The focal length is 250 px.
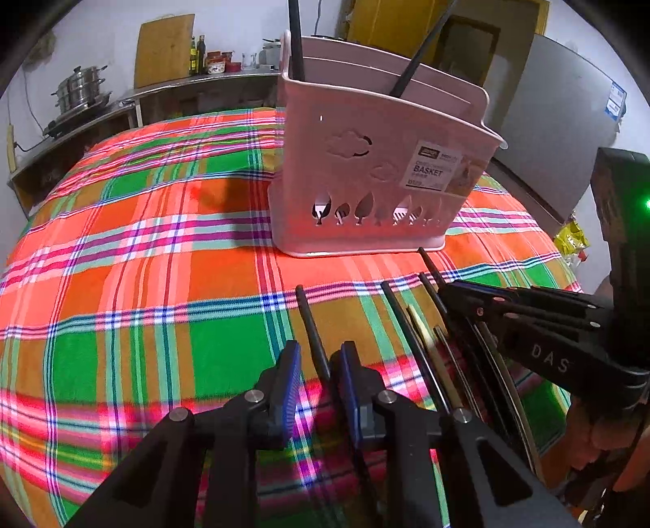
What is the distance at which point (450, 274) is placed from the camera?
0.588ft

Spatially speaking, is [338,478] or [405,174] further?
[405,174]

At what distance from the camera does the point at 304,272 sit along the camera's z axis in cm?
15.7

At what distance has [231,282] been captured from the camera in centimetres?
14.3

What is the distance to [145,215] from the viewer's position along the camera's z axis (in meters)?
0.162

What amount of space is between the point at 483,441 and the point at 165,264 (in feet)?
0.604

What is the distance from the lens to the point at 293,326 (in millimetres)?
134

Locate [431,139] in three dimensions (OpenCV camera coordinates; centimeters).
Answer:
(6.1, -8.0, 11.2)

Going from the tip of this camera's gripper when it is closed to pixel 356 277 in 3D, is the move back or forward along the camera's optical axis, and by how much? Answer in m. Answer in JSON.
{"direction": "forward", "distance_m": 0.032}

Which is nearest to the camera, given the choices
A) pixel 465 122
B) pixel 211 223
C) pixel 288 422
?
pixel 288 422

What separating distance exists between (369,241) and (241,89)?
154.2 cm

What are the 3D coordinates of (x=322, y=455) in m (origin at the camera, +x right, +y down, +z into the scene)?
(0.000, 0.080, 0.097)

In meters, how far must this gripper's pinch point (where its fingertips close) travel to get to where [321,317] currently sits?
0.018

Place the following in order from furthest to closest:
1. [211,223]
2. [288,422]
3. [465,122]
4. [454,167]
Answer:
[211,223] → [454,167] → [465,122] → [288,422]

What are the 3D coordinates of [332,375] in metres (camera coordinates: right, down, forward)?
(0.005, 0.046, 0.121)

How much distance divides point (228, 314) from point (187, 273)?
4.0cm

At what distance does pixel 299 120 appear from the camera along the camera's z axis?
98 mm

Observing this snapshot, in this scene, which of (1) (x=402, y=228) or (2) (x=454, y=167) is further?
(1) (x=402, y=228)

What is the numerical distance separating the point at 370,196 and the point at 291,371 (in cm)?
10.9

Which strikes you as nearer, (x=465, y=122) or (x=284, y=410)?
(x=284, y=410)

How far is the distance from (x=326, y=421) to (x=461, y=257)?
17.4 cm

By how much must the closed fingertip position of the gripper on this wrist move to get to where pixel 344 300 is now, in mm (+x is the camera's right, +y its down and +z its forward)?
(14, -25, 18)

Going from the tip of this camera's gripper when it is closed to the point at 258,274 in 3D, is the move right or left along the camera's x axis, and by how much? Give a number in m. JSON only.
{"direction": "left", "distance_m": 0.039}

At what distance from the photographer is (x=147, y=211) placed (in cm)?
16.5

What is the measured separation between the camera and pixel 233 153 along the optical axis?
22.7 cm

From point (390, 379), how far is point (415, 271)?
86 mm

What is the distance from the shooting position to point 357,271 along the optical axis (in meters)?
0.165
